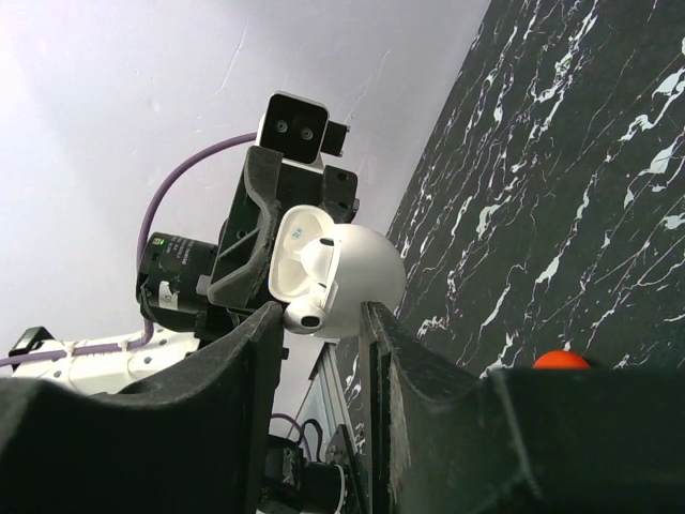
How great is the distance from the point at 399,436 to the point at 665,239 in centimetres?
28.1

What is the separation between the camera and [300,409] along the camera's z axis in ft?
2.89

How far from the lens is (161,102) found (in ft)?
2.07

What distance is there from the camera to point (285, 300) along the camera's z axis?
17.5 centimetres

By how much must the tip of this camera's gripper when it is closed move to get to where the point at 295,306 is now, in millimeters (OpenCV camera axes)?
(-10, 0, 8)

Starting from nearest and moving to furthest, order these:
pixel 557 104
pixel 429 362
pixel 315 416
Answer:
pixel 429 362, pixel 557 104, pixel 315 416

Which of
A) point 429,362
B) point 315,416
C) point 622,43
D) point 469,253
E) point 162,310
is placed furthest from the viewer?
point 315,416

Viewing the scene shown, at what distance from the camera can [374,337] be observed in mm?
108

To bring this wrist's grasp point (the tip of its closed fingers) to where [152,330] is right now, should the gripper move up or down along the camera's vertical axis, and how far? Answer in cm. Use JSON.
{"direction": "down", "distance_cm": 4.4}

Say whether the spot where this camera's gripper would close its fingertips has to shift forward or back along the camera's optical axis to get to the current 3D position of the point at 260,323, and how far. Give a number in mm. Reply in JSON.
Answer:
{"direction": "back", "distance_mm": 34}

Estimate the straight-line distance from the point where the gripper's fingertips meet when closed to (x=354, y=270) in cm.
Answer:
1.8

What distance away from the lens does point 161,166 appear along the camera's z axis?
0.66 metres

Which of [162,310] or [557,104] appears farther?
[557,104]

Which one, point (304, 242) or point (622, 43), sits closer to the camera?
point (304, 242)

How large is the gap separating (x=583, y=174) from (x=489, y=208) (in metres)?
0.12

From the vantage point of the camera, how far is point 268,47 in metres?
0.62

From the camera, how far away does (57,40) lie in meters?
0.59

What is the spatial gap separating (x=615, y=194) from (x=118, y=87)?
650 mm

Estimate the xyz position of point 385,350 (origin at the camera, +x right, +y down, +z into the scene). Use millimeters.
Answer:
(10, 20, 95)

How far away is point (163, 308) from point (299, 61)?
47.3 centimetres

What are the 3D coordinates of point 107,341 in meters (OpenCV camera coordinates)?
(-0.215, 0.073, 0.381)

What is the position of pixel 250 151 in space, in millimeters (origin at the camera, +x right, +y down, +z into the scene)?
(-56, -66, 255)

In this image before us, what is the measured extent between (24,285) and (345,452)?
0.60 meters

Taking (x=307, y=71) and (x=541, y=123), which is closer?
(x=541, y=123)

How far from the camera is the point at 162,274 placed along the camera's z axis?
0.30 metres

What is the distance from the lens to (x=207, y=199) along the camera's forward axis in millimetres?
695

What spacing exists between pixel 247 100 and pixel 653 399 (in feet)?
2.26
